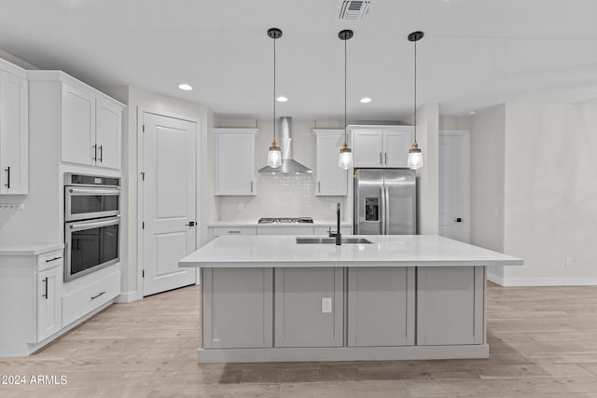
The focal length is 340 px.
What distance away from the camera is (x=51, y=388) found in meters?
2.19

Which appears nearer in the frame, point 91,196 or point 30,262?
point 30,262

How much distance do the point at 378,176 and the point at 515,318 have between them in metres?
2.26

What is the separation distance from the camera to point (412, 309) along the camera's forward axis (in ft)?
8.39

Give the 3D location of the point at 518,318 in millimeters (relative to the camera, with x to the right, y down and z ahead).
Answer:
(2189, 1190, 3404)

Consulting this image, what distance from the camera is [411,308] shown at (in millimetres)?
2557

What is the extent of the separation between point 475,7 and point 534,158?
3094 mm

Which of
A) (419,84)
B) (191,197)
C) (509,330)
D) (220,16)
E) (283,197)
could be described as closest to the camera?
(220,16)

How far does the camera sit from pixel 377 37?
2.72 meters

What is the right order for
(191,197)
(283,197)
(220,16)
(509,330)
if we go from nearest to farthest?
(220,16) → (509,330) → (191,197) → (283,197)

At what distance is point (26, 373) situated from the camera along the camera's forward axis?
236 centimetres

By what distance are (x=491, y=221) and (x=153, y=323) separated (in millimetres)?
4470

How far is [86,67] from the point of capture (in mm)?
3350

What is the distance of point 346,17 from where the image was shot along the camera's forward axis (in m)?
2.39

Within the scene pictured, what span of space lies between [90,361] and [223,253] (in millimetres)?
1301

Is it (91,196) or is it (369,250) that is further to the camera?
(91,196)

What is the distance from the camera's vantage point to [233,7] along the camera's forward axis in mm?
2301

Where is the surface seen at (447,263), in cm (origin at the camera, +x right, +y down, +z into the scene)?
(97, 42, 222)

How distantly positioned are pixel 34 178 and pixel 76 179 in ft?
0.99

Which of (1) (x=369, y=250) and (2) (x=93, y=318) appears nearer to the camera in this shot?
(1) (x=369, y=250)

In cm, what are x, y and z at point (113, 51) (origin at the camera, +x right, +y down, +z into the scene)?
(-163, -129, 300)

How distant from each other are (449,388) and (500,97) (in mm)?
3608

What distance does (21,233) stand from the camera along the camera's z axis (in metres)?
2.84
